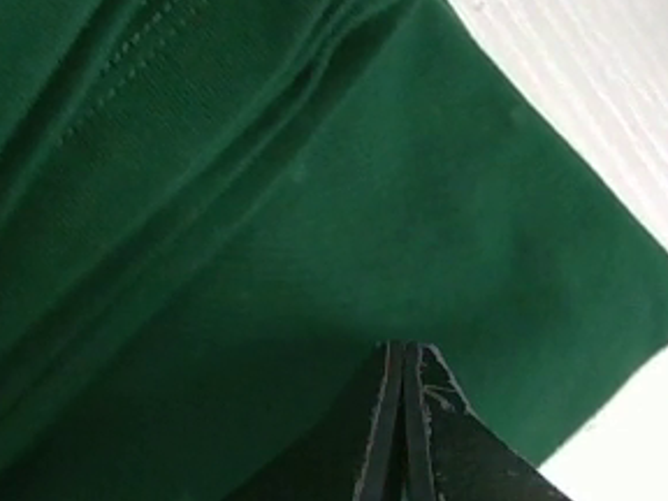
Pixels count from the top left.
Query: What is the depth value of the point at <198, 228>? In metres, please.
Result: 0.138 m
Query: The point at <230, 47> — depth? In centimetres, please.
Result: 12.9 cm
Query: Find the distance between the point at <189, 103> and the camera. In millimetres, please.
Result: 129 mm
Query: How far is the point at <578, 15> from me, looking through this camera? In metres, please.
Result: 0.185 m
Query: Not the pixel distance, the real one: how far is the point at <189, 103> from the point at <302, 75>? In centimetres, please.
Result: 1.8 cm
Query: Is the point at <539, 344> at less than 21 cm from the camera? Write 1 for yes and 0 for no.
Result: 1
